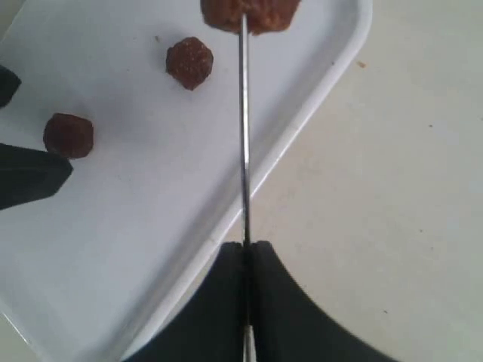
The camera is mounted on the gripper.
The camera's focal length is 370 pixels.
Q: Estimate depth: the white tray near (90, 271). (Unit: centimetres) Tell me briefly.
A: 21.0 cm, roughly.
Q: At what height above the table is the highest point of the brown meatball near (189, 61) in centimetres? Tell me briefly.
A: It reaches 2.1 cm.
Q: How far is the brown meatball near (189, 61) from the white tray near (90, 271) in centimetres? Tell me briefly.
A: approx 12.8 cm
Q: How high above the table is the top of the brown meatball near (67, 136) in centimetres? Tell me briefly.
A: It reaches 1.9 cm.
